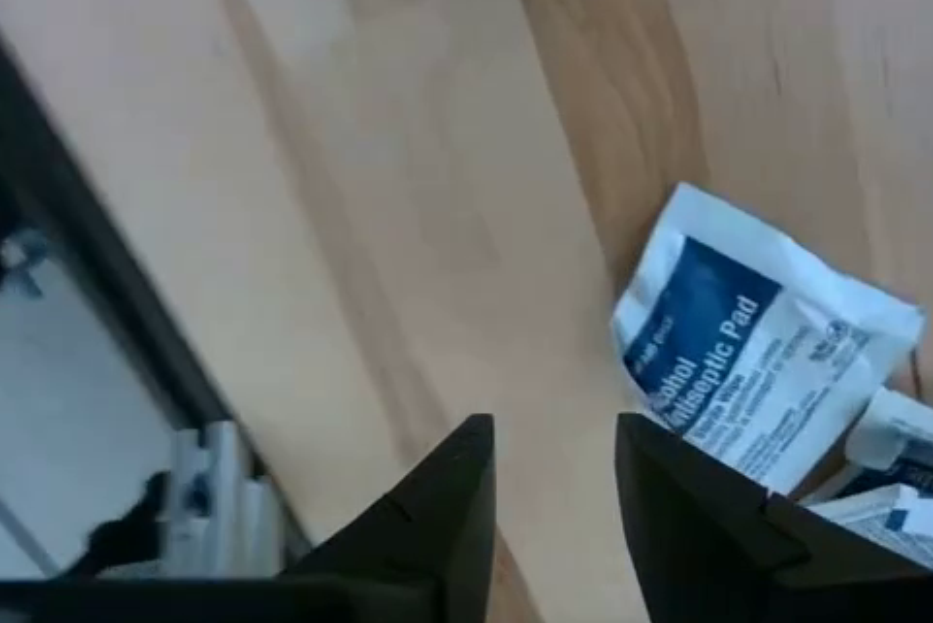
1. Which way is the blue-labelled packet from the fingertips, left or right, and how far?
In the left-right direction, the blue-labelled packet is displaced from the claw by 3.4 centimeters right.
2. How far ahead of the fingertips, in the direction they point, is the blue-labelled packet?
Along where the gripper points, the separation between its tips and the blue-labelled packet is 0.8 centimeters.
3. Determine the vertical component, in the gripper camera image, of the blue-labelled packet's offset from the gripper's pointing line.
Relative to where the jaws point in the wrist view, the blue-labelled packet is 1.0 centimeters up.
